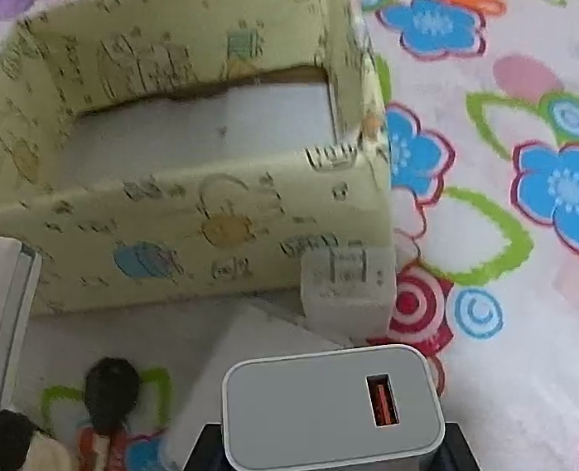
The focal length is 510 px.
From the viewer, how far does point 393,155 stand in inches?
11.91

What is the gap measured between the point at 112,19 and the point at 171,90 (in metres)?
0.07

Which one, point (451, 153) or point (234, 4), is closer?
point (234, 4)

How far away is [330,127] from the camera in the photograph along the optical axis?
1.012 ft

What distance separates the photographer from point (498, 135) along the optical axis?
0.30 meters

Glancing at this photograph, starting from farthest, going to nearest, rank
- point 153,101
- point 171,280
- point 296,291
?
point 153,101 > point 296,291 > point 171,280

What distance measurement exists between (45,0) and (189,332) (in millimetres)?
433

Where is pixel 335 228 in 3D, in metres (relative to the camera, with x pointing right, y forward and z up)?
(0.019, 0.208, 0.003)

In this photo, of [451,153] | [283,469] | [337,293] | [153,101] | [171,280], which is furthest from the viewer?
[153,101]

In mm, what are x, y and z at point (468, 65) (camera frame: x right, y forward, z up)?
(126, 341, 127)

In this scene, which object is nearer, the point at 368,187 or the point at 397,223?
the point at 368,187

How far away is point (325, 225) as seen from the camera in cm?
20.6

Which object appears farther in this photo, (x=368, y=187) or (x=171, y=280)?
(x=171, y=280)

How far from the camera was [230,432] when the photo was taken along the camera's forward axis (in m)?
0.10

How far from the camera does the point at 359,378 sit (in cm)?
10.8

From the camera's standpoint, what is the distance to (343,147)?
175 millimetres

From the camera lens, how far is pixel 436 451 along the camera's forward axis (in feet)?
0.32

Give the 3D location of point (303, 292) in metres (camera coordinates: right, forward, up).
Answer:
(0.006, 0.215, -0.024)

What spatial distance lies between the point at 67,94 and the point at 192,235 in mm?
180

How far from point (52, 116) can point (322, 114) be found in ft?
0.56

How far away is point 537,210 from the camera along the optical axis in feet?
0.90

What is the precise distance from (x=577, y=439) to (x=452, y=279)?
0.347 ft
